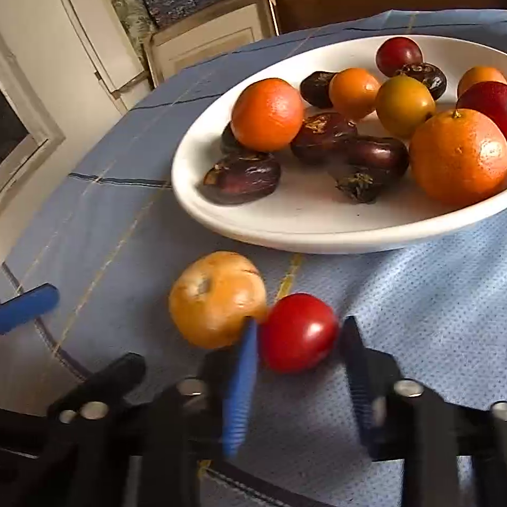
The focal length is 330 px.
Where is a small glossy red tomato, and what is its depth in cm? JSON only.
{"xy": [297, 333], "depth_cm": 11.5}
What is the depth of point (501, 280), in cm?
12.1
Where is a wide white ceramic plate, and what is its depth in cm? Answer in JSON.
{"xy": [306, 215], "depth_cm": 17.0}
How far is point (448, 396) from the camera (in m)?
0.101
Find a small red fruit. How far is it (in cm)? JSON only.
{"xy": [398, 51], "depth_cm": 22.1}
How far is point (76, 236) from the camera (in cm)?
27.5
